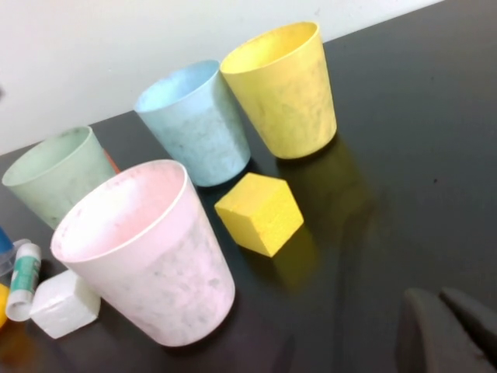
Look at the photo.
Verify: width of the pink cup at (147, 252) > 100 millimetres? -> No.
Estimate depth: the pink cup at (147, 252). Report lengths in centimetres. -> 21 centimetres.
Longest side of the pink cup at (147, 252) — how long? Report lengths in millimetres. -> 105 millimetres.
